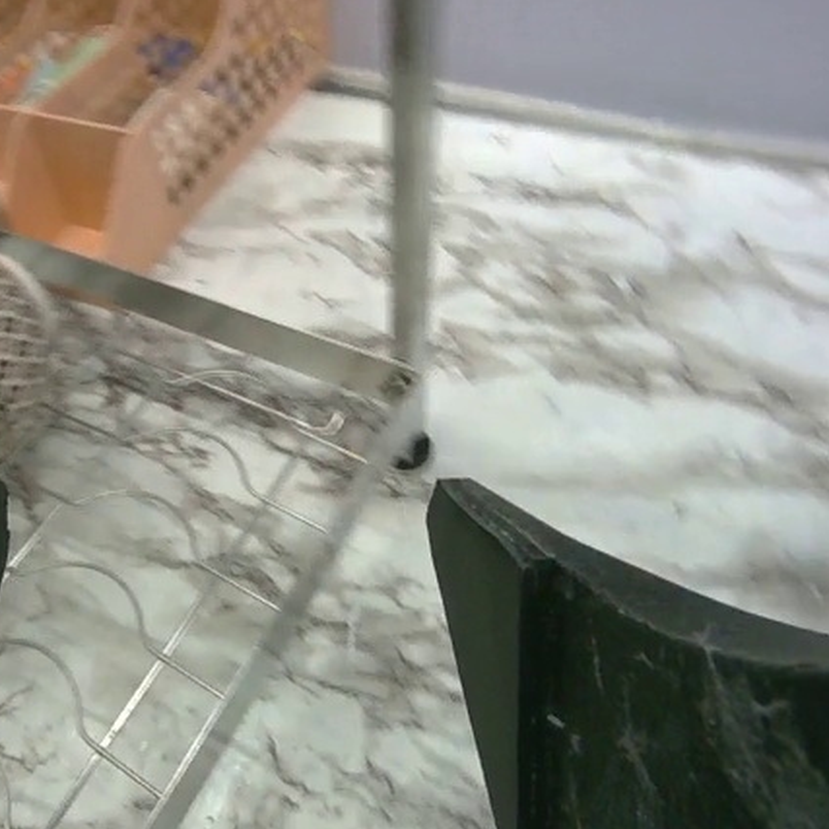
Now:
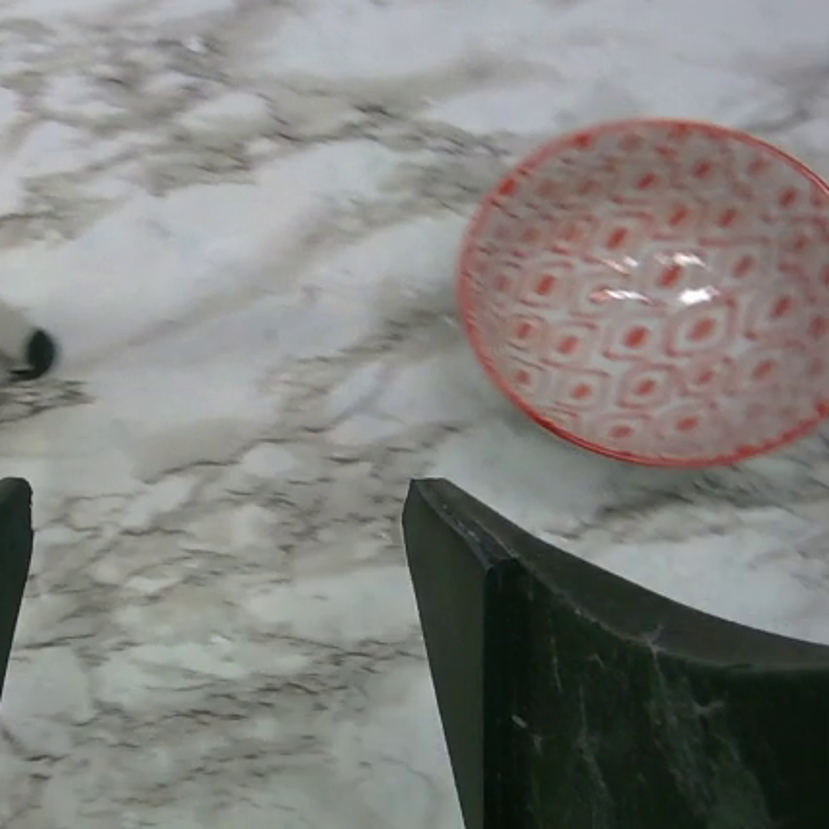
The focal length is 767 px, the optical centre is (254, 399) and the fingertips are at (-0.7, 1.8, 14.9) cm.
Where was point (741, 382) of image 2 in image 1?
out of view
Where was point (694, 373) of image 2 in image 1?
out of view
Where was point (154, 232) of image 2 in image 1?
[547, 405]
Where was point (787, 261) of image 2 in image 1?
out of view
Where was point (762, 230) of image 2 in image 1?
out of view
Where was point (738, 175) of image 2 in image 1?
out of view
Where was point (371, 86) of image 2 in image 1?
[780, 374]
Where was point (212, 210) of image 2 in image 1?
[604, 410]
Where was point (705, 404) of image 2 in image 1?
out of view
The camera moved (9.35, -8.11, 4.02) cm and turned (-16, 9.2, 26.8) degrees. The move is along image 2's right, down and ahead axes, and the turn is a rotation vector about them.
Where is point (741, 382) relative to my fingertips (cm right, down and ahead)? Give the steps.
Match in image 1: out of view, so can't triangulate
Depth ≈ 25.2 cm
Right of the camera ≈ 16.2 cm
Down from the camera ≈ -0.6 cm
Offset = (right, down, depth) - fingertips = (16.2, -0.6, 25.2) - (-0.7, 1.8, 14.9) = (16.9, -2.4, 10.3) cm
Between the fingers? no
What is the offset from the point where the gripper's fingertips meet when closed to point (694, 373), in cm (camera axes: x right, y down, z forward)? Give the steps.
Match in image 1: out of view, so can't triangulate
Depth ≈ 26.3 cm
Right of the camera ≈ 15.3 cm
Down from the camera ≈ -0.9 cm
Offset = (right, down, depth) - fingertips = (15.3, -0.9, 26.3) - (-0.7, 1.8, 14.9) = (16.0, -2.7, 11.4) cm
Between the fingers? no
